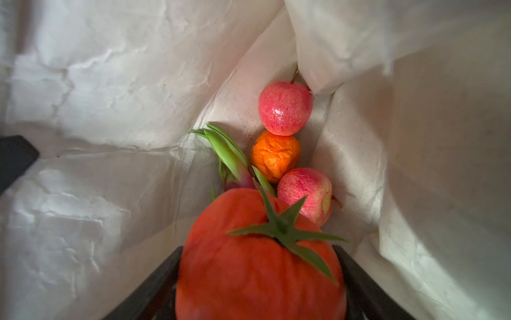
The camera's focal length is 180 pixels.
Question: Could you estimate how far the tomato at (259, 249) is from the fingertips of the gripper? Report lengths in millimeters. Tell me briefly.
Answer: The distance from the fingertips to the tomato at (259, 249) is 33 mm.

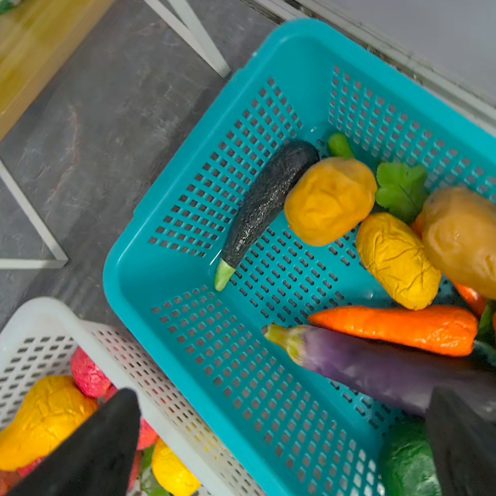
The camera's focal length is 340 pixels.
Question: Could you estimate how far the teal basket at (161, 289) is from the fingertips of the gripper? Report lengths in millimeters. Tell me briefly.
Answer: The distance from the fingertips to the teal basket at (161, 289) is 228 mm.

